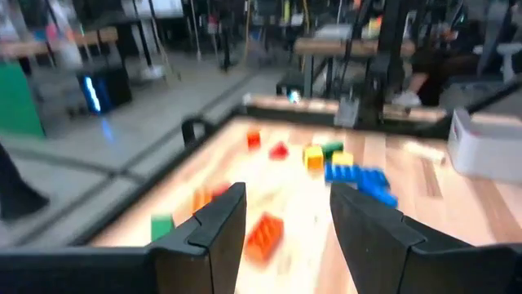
Prompt: When the gripper slides sideways to push the yellow block at [341, 158], which side of the gripper trails, right or left, from the camera's view?
Response: Left

Prompt: Suppose the photo is turned upside down. Does the yellow block at [341, 158] end up nearer the top than the orange block at [265, 236]?
Response: No

Prompt: Turn the image upside down: which of the orange block at [265, 236] or the yellow block at [341, 158] would now appear higher?
Response: The orange block

Prompt: If a radar at the camera scanned the scene, which of the yellow block at [341, 158] or the orange block at [265, 236] would give the longer echo delay?
Response: The yellow block

Prompt: In a per-half count of items, which half's total, left or right, does the yellow block at [341, 158] not add to?
Response: Left

